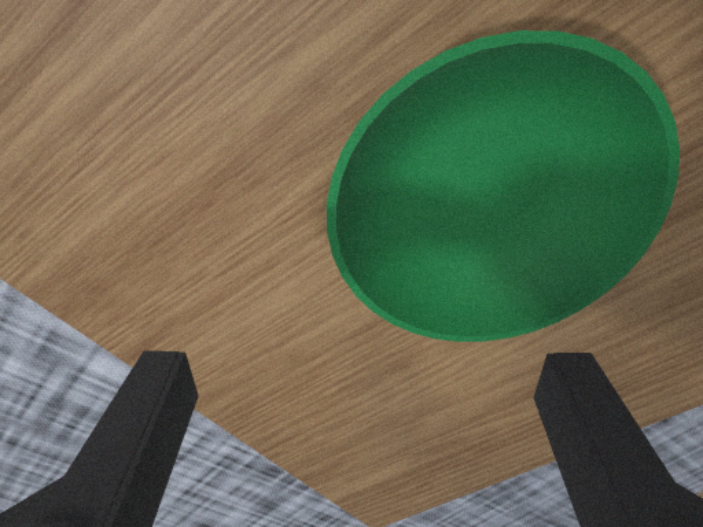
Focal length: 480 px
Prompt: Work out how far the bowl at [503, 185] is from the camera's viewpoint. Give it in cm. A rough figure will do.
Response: 17 centimetres

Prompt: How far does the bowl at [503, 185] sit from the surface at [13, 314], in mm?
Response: 213 millimetres

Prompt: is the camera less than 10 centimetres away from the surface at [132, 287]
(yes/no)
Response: no

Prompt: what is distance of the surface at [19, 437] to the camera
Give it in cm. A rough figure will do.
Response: 26 centimetres

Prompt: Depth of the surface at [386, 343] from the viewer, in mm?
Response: 222 millimetres

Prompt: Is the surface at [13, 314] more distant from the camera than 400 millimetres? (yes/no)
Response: no

